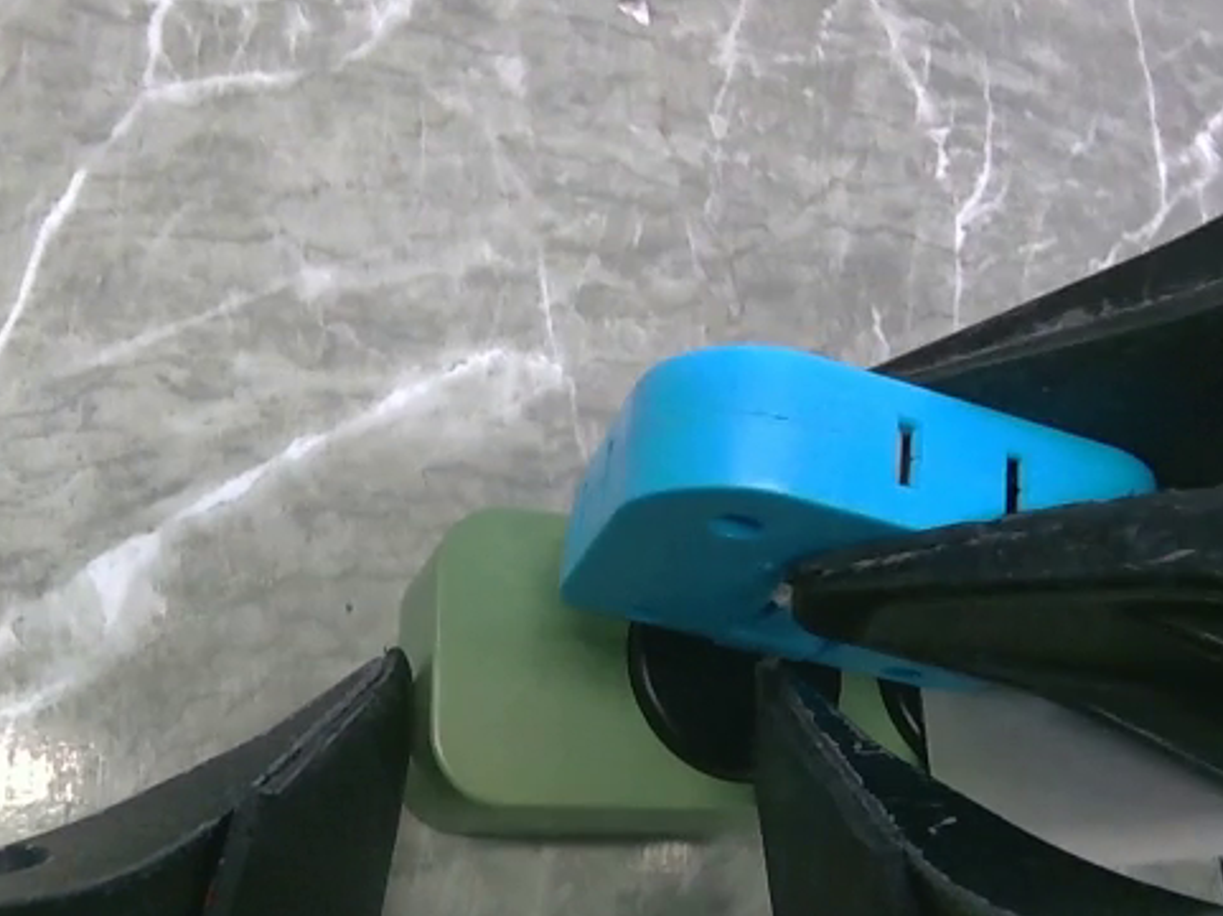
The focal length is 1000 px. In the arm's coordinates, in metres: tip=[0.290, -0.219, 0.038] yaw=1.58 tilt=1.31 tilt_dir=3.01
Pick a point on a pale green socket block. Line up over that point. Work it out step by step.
Pale green socket block: pixel (537, 698)
Where the gripper would land: (582, 684)
Offset right in the image ≈ -0.008 m
Offset up in the image ≈ -0.004 m
Image right, in the arm's axes = (cos(yaw), sin(yaw)) = (cos(1.58), sin(1.58)) = (-0.009, 1.000)
Image up, in the arm's axes = (-sin(yaw), cos(yaw)) = (-1.000, -0.009)
Move = offset right × image right + offset up × image up = -0.008 × (-0.009, 1.000) + (-0.004) × (-1.000, -0.009) = (0.004, -0.008) m
Target = tip + move = (0.290, -0.219) + (0.004, -0.008) = (0.294, -0.227) m
Distance to move = √(0.004² + (-0.008)²) = 0.009 m
Lined up to begin with (within 0.02 m)? 0.009 < 0.02, so yes
